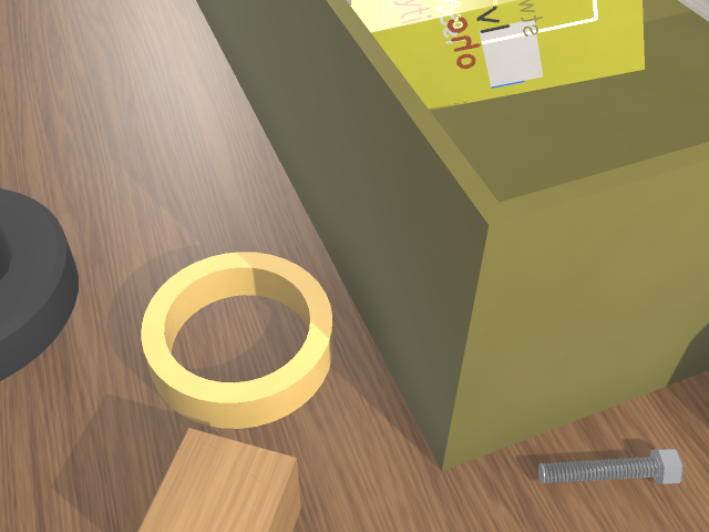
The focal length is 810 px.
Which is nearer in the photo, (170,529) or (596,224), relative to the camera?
(596,224)

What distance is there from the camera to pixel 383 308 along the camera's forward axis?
0.407 metres

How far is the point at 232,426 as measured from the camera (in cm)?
40.4

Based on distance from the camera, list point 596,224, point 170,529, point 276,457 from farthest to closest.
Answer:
point 276,457 > point 170,529 > point 596,224

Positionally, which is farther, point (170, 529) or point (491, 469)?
point (491, 469)

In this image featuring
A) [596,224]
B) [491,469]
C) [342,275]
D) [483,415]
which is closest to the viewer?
[596,224]

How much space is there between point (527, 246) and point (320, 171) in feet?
0.623

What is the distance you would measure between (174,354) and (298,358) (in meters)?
0.076

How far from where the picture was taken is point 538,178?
0.529 m

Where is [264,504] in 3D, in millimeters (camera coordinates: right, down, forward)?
(-37, 97, 327)

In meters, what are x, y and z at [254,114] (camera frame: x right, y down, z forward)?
(-0.072, -0.108, 0.576)

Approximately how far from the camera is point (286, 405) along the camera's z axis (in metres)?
0.404

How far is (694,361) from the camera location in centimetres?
41.7

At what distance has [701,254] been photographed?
0.337 m

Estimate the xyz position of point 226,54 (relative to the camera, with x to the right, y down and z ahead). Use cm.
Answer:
(-9.8, -16.2, 61.7)

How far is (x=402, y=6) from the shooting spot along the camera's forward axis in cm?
43.5

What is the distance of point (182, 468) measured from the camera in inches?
13.27

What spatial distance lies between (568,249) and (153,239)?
28.3 centimetres

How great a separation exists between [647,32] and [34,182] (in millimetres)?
479

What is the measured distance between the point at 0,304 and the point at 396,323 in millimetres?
203

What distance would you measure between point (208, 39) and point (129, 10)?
0.082 meters

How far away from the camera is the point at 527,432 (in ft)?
1.308
